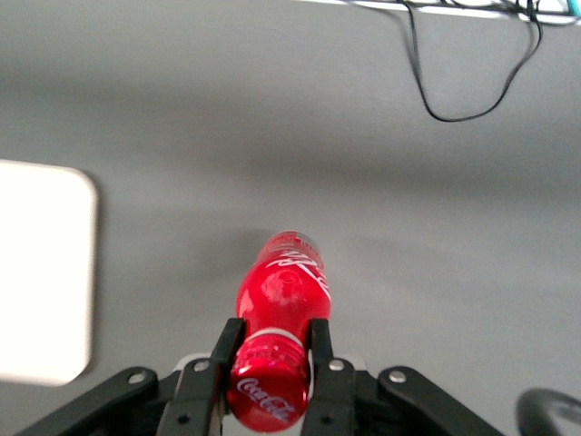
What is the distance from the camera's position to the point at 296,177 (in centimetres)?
40.8

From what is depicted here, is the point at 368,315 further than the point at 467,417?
Yes

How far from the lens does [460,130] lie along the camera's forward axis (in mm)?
399

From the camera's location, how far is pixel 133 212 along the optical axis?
415 mm

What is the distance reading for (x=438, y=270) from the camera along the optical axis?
41.9 centimetres

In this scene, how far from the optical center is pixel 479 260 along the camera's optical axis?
418 mm

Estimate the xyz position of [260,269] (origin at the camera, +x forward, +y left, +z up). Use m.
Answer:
(0.176, 0.017, -0.025)

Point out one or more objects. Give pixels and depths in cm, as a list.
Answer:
- bottle [282, 291]: 15.5 cm

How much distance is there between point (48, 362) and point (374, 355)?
410mm

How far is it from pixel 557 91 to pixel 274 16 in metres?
0.331

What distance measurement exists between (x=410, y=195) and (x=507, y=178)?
0.114 m

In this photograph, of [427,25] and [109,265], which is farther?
[109,265]

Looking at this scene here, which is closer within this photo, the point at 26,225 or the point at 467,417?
the point at 467,417

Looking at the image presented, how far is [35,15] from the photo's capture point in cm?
39.0

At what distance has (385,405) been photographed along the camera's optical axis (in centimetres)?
9.7

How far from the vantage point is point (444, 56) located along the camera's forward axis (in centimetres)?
38.9

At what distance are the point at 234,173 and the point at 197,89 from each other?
104mm

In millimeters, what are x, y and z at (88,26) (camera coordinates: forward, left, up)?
(390, 232, 216)
